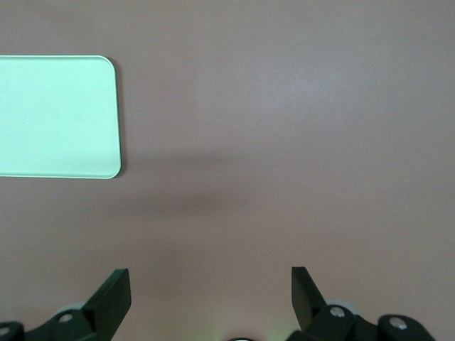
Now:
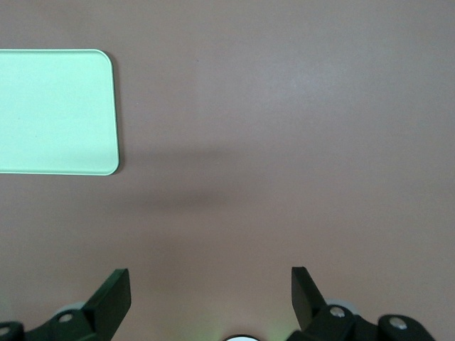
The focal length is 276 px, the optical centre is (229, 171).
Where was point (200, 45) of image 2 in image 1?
[201, 51]
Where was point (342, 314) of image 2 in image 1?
on the gripper
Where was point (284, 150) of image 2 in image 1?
[283, 154]
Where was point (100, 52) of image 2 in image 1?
[103, 58]
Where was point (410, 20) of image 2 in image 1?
[405, 28]
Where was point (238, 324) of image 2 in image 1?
[238, 326]
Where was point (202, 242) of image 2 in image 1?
[203, 245]
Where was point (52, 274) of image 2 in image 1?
[54, 277]
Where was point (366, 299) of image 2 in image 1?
[365, 301]
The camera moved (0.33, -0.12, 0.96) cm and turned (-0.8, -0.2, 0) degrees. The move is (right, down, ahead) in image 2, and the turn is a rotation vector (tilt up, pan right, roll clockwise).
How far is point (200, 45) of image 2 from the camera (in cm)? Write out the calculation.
In image 1: (201, 51)
Lens distortion: small
With the camera's turn undone = (201, 51) rotated by (0.8, 0.2, 0) degrees = (202, 46)
Disparity in x = 202 - 200 = 2 px, too small to triangulate
Estimated depth ≈ 55.2 cm
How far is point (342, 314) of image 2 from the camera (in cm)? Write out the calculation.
In image 1: it moves with the camera, so can't triangulate
Estimated depth ≈ 10.1 cm
